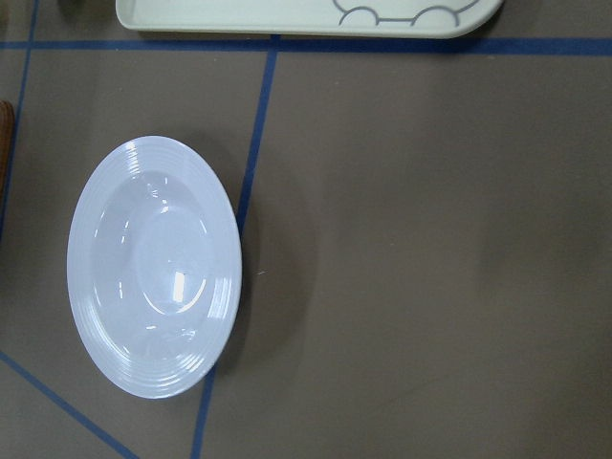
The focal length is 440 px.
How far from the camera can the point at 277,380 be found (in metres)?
0.344

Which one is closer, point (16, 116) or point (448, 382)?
point (448, 382)

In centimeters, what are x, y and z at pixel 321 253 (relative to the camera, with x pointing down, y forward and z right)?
(1.9, 32.8, 1.2)

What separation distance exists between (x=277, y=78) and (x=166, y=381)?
0.262 metres

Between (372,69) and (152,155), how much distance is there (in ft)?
0.658

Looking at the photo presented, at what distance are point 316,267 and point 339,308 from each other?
3.5 cm

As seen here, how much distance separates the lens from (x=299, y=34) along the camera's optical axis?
1.138 feet

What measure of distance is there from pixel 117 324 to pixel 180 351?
8.6cm

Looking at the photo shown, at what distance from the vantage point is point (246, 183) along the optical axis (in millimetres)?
369

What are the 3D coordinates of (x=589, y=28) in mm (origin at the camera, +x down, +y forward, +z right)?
(-112, 245, 158)

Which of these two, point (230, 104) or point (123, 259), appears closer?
point (230, 104)

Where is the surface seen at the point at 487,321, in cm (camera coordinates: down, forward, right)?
(5.7, 26.6, 10.9)

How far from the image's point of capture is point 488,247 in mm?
268

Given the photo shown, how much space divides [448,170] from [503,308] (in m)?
0.091

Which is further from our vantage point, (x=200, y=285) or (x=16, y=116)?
(x=16, y=116)

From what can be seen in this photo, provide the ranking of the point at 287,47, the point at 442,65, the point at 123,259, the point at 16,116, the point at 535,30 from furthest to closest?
1. the point at 16,116
2. the point at 123,259
3. the point at 287,47
4. the point at 442,65
5. the point at 535,30

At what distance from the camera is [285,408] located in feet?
1.112

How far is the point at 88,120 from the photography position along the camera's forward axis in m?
0.493

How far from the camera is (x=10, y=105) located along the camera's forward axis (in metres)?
0.586

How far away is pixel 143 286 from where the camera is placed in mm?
416

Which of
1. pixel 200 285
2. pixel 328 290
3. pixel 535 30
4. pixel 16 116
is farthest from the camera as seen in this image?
pixel 16 116

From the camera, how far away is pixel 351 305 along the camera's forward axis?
0.314 m

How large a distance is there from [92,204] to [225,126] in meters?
0.157
